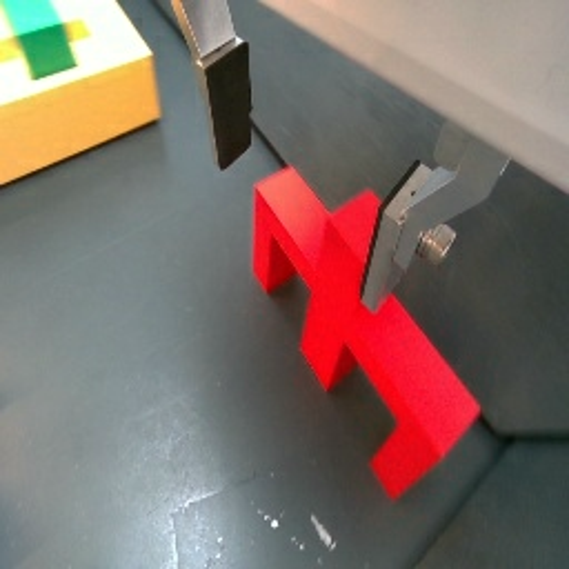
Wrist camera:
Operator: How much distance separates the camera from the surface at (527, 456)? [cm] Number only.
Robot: 21.0
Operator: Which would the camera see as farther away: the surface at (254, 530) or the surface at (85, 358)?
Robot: surface at (85, 358)
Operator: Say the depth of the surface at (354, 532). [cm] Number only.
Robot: 19.8
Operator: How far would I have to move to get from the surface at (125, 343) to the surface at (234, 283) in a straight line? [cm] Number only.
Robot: 8.4
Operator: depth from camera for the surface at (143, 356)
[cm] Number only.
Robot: 23.7
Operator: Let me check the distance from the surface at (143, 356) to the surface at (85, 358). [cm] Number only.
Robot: 3.8
